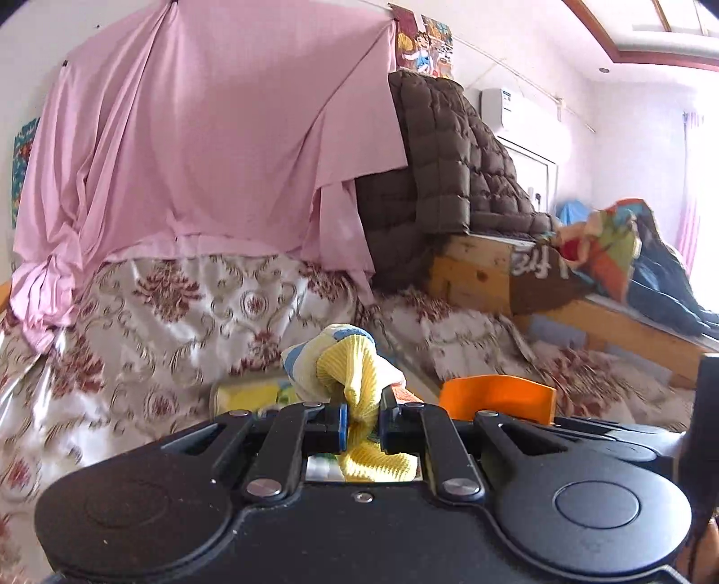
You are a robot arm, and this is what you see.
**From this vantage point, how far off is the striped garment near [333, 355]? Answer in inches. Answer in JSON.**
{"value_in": 5.6}

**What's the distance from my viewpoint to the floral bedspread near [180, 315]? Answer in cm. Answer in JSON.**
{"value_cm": 60.2}

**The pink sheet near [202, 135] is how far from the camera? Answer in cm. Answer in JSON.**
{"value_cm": 85.7}

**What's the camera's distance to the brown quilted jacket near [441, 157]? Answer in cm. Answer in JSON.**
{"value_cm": 76.6}

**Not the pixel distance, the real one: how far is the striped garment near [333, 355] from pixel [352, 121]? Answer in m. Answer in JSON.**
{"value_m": 0.906}

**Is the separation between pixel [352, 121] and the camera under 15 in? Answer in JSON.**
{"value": false}

